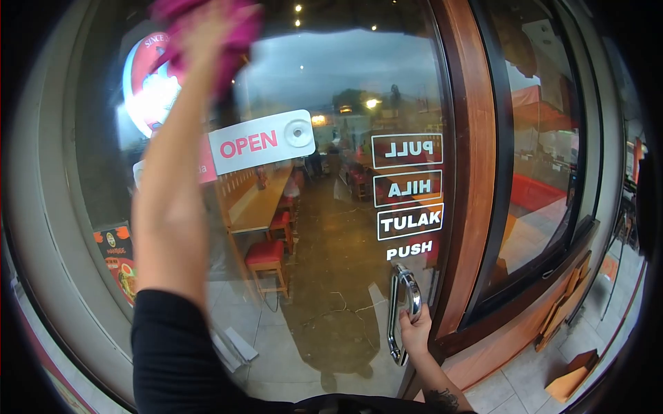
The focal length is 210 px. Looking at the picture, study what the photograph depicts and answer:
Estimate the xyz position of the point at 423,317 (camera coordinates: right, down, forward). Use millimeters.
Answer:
(183, 211, 344)

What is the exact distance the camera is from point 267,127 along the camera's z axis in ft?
0.953

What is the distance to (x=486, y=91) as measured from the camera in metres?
0.252

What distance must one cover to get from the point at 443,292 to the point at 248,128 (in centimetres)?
51.6

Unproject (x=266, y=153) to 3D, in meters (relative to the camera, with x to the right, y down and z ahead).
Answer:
(-0.093, -0.081, 0.302)

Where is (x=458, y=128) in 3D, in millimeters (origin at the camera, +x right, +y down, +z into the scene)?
(221, -135, 298)

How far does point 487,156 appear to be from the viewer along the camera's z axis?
0.292 m

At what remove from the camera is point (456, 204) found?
34.7 centimetres

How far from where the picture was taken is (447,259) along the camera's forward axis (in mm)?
398

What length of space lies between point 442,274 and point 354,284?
5.415ft

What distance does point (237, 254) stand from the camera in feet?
5.185

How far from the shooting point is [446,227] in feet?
1.277

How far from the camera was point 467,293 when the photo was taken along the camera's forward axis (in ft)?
1.334

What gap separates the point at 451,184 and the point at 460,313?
350mm

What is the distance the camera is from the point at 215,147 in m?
0.287
